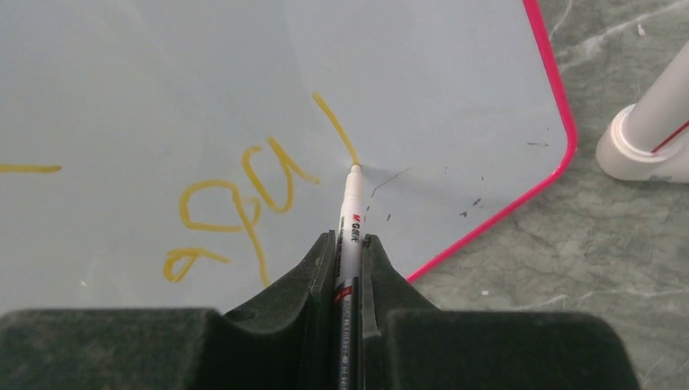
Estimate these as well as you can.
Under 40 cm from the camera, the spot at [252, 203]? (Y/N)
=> Y.
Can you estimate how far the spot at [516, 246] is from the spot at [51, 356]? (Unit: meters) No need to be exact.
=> Around 0.25 m.
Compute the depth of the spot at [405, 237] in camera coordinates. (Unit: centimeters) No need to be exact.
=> The spot at [405, 237] sits about 22 cm away.
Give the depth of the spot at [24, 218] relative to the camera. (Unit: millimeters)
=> It's 157 mm away.
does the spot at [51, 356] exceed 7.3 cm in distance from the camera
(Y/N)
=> N.
